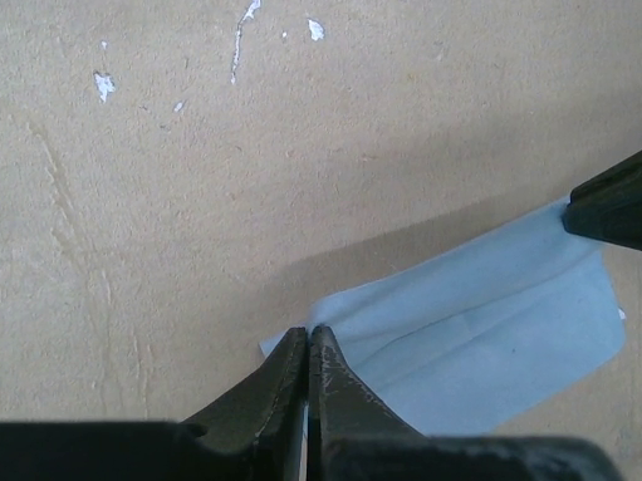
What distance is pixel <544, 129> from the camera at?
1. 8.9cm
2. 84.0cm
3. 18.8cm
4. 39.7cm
3

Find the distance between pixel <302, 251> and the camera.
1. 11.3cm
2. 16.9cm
2

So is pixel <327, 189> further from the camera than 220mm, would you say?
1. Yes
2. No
2

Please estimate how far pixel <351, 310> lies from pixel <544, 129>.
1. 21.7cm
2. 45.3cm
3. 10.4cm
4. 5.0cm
3

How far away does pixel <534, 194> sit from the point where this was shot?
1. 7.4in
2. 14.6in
1

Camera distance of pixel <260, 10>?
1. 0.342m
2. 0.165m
2

